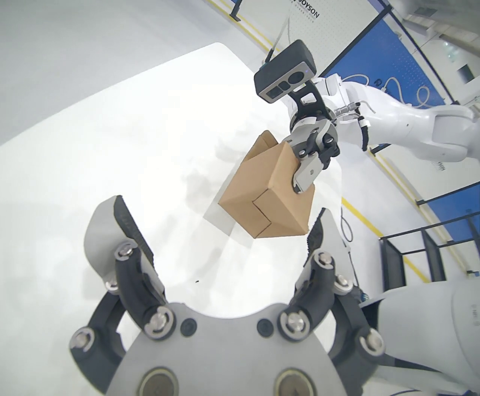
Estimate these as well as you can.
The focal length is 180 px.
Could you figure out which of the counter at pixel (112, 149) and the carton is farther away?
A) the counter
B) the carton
A
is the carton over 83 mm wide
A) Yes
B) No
A
